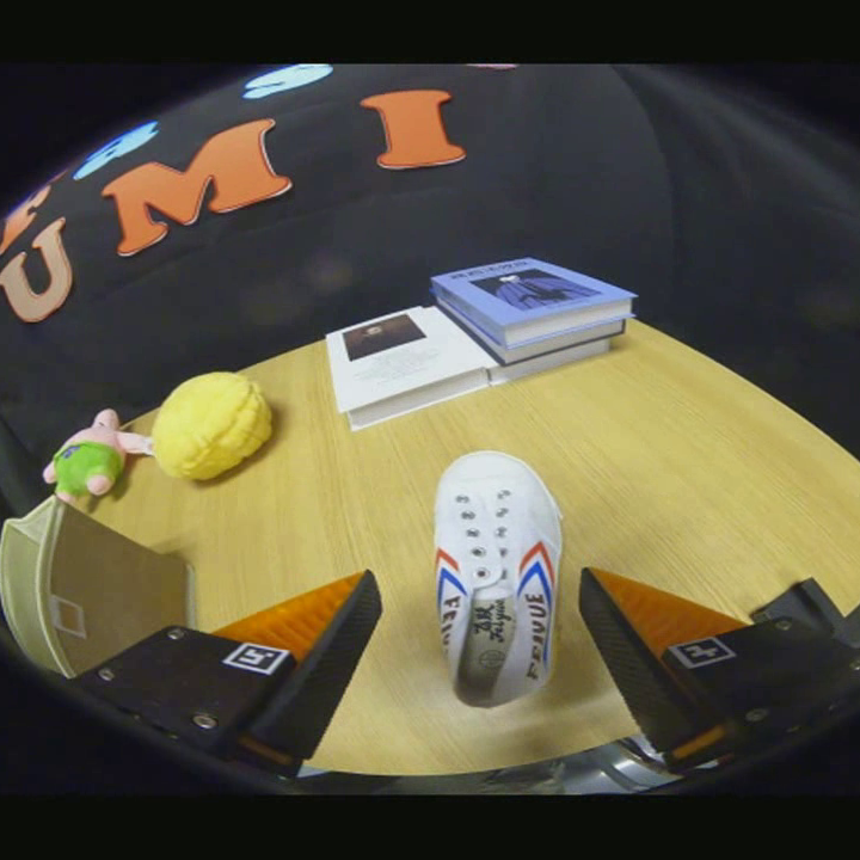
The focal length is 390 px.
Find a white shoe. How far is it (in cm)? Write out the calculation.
Pixel: (497, 573)
Edges: (436, 579), (556, 579)
Size in the image = 556 − 436 = 120 px
Real size ≈ 6.2 cm
Depth = focal length × real size ÷ size in the image = 390 × 6.2 ÷ 120 = 20.1 cm
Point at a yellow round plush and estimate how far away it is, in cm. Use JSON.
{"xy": [213, 425], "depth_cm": 32.8}
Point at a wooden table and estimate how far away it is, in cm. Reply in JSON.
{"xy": [718, 466], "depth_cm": 29.6}
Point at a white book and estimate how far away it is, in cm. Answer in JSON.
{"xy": [401, 358], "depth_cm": 43.8}
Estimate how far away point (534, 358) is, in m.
0.407
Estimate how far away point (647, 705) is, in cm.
7.2
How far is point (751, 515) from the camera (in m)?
0.253
